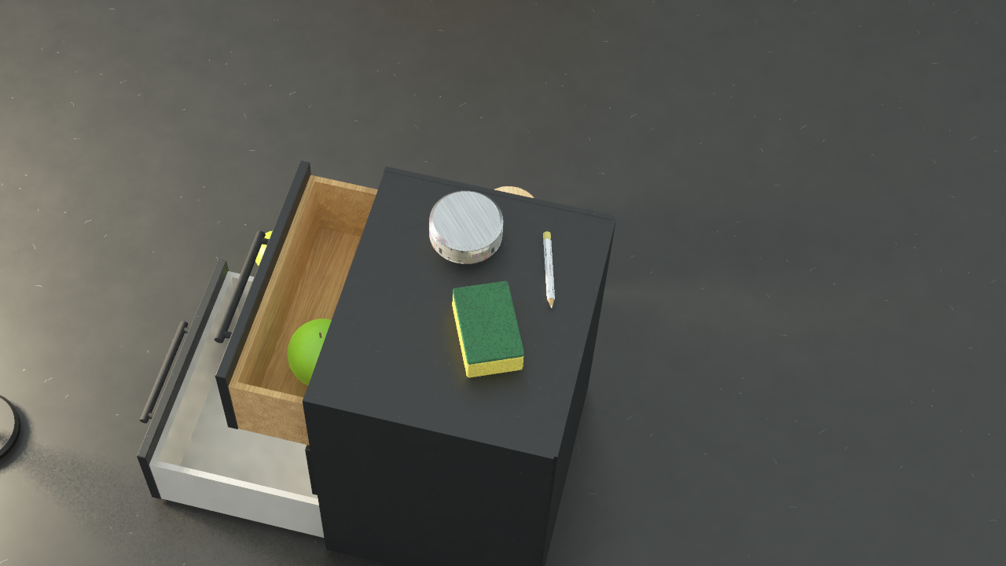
Input: How far off is the can @ column 466, row 227 from whoever took this picture, in centimetres? Number only.
Output: 174
Input: How far off is the pencil @ column 548, row 268 from whoever took this picture, in centimetres? Number only.
Output: 175
Input: How far off is the sponge @ column 487, row 329 from whoever took this picture, in centimetres? Number only.
Output: 167
